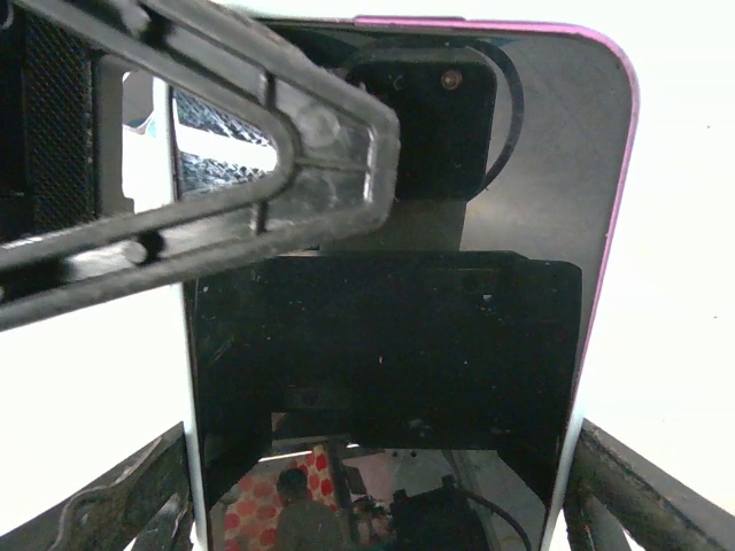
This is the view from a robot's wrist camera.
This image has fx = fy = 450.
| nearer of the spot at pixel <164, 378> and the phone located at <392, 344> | the phone located at <392, 344> |
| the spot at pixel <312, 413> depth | 0.083 m |
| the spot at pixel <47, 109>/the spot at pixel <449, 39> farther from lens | the spot at pixel <47, 109> |
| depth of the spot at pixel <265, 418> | 0.083 m |
